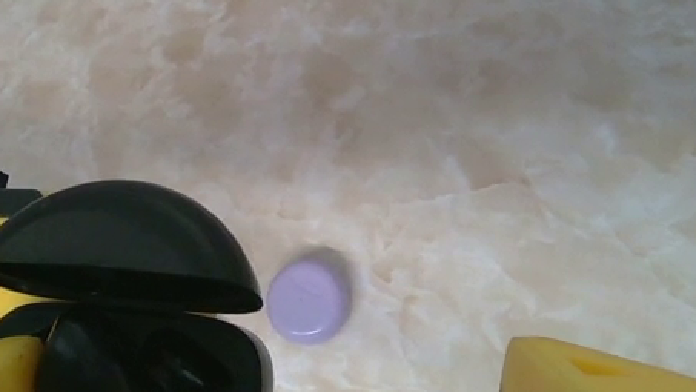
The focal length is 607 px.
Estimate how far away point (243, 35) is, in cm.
47.6
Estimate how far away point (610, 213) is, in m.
0.325
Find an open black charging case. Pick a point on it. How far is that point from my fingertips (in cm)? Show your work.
Where the fingertips would meet: at (278, 367), depth ≈ 9.3 cm
Open black charging case: at (143, 302), depth ≈ 10.1 cm
Ahead = object depth - fingertip depth = 10.1 - 9.3 = 0.8 cm
Right of the fingertips ≈ -2.2 cm
Down from the fingertips ≈ -0.8 cm
Straight-line distance = √(ahead² + right² + down²) = √(0.8² + (-2.2)² + (-0.8)²) = 2.5 cm
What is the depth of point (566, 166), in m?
0.344
